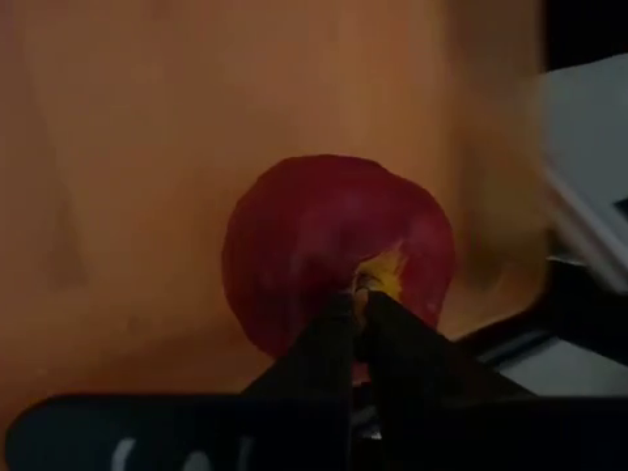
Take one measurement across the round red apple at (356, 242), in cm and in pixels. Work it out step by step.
Actual size ≈ 7.2 cm
Opposite edges: (222, 268), (451, 225)
Size in pixels = √((451 − 222)² + (268 − 225)²) = 233 px
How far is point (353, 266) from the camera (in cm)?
11.2
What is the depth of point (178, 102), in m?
0.182
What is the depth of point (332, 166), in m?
0.124
